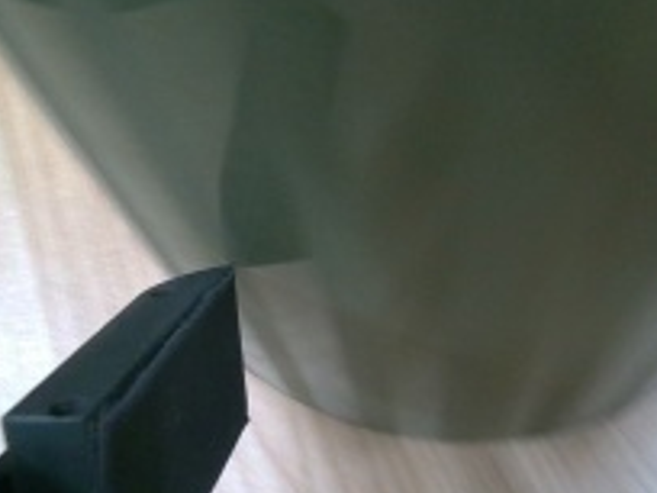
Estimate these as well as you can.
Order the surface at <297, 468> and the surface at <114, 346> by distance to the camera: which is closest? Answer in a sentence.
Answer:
The nearer to the camera, of the surface at <297, 468> and the surface at <114, 346>, is the surface at <114, 346>.
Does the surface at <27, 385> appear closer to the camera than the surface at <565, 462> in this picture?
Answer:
no
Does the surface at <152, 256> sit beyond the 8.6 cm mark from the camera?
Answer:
yes
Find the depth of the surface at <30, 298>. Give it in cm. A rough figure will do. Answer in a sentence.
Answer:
The distance between the lens and the surface at <30, 298> is 18 cm.
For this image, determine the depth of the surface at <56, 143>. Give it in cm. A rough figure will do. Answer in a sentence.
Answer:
The surface at <56, 143> sits 21 cm from the camera.
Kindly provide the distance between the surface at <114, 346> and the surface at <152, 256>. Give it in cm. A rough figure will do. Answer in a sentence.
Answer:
Between the surface at <114, 346> and the surface at <152, 256>, the distance is 10 cm.
